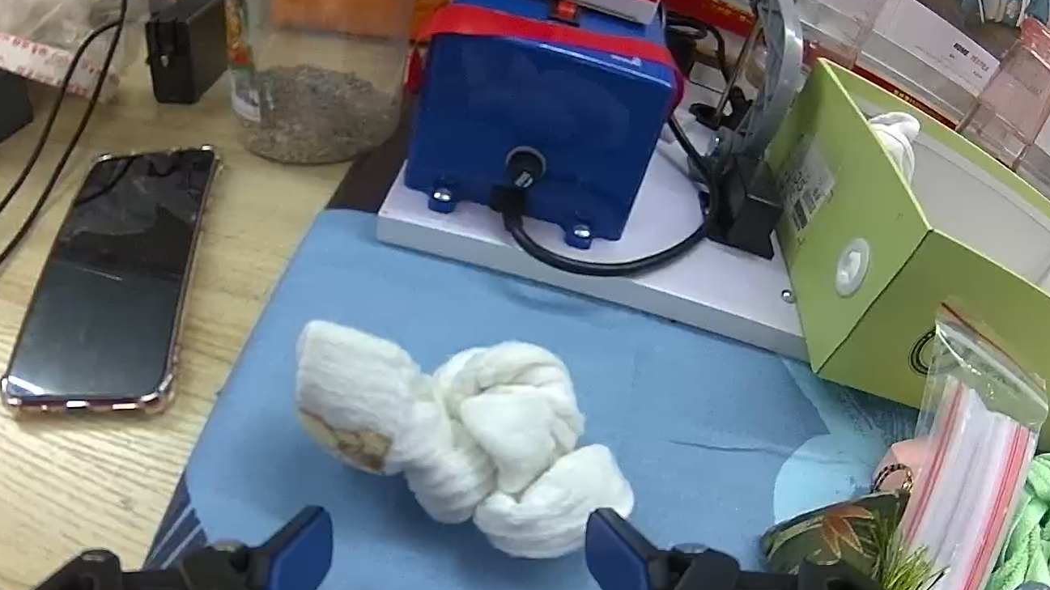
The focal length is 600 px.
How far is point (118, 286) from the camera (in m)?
0.219
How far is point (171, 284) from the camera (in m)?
0.224
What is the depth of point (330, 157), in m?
0.293
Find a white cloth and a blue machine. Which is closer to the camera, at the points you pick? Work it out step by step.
White cloth: at (480, 435), depth ≈ 16.1 cm
Blue machine: at (556, 120), depth ≈ 21.9 cm
Comparison: 16.1 < 21.9
Closer to the camera: white cloth
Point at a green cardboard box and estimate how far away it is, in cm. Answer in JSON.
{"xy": [876, 248], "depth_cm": 19.5}
